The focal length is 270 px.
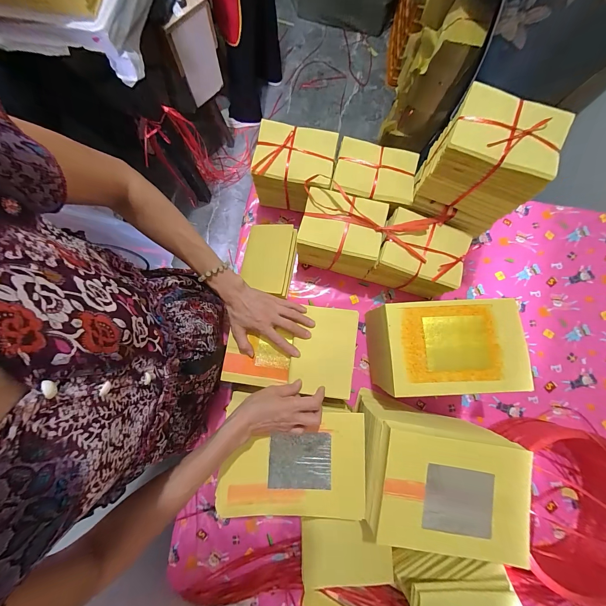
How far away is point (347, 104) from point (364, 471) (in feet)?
5.791

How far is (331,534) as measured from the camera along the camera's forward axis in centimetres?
49.0

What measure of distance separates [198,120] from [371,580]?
180.0 cm

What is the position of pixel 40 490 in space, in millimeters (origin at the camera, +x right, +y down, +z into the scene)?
(-177, 126, 183)

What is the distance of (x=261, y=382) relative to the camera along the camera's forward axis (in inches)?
19.56

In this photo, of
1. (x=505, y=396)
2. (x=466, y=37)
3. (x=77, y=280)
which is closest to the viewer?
(x=77, y=280)

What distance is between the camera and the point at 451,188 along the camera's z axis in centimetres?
48.9

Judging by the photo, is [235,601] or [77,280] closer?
[77,280]

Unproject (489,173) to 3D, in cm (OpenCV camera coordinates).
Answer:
(29.8, -20.7, 43.3)

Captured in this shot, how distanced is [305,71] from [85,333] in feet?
6.207

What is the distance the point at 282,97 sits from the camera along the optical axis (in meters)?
1.565

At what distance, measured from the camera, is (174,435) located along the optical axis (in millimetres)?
423

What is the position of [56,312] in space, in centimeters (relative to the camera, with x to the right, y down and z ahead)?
(-18.1, 0.7, 19.9)

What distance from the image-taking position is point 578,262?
2.179 feet

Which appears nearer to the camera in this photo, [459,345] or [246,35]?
[459,345]

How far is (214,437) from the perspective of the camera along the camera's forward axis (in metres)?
0.395

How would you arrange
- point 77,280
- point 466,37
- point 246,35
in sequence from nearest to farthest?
point 77,280
point 466,37
point 246,35

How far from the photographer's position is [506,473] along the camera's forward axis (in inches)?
16.48

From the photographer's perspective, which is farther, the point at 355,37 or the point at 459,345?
the point at 355,37

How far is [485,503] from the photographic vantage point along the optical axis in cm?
41.3

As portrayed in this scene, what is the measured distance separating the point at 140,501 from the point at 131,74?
3.318 ft

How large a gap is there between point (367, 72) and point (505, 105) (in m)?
1.612

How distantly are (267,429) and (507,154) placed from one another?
0.556 metres
